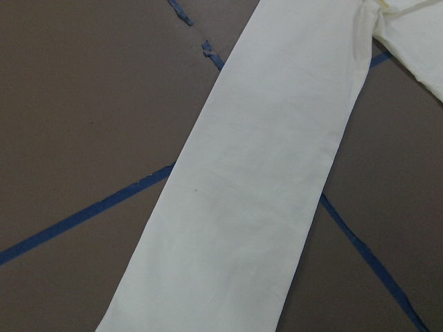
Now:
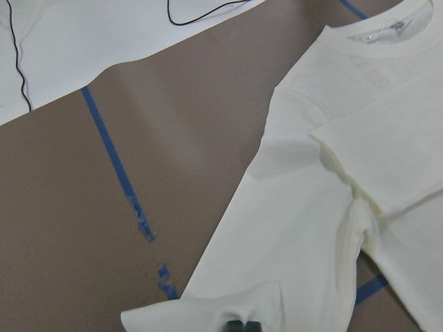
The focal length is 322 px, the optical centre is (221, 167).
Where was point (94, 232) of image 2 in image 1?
[134, 17]
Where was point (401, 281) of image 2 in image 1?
[402, 52]
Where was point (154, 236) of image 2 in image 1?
[193, 21]
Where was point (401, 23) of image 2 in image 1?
out of view
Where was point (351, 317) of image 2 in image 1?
[367, 75]
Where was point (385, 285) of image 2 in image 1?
[390, 57]
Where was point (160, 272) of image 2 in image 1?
[203, 45]
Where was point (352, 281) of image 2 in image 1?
[366, 52]
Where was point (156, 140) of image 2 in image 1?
out of view
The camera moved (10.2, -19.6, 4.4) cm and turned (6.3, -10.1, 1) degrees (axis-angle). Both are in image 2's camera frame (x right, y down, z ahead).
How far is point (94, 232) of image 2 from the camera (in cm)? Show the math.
Match in image 1: (134, 17)
Lens distortion: small
Without the rotation = (134, 17) rotated by (-6.3, 10.1, -1) degrees = (193, 63)
Shift in y = 63 - 232 = -169 px
Pixels from centre = 63 - 167 = -104 px
Depth = (focal length · move down - pixels from centre · move ahead) / shift = (322 · (-19.6) - (-104) · 4.4) / (-169) = (-6311.2 - (-457.6)) / (-169) = -5853.6 / (-169) = 34.6 cm
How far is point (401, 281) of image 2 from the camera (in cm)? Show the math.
Match in image 1: (402, 52)
Lens distortion: small
Without the rotation = (402, 52) rotated by (-6.3, 10.1, -1) degrees = (475, 75)
Shift in y = 75 - 281 = -206 px
Pixels from centre = 75 - 167 = -92 px
Depth = (focal length · move down - pixels from centre · move ahead) / shift = (322 · (-19.6) - (-92) · 4.4) / (-206) = (-6311.2 - (-404.8)) / (-206) = -5906.4 / (-206) = 28.7 cm
